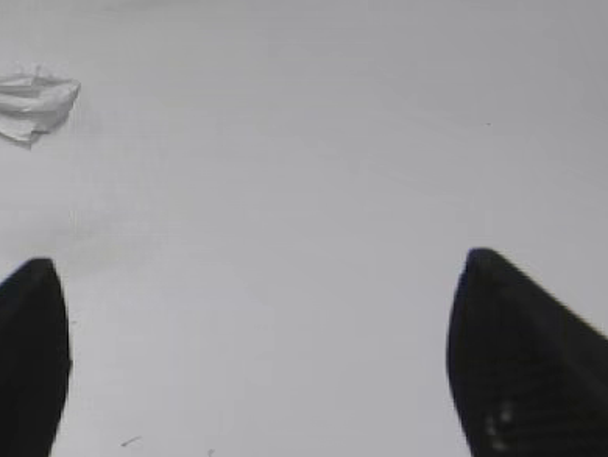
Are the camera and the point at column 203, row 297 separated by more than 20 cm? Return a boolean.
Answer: True
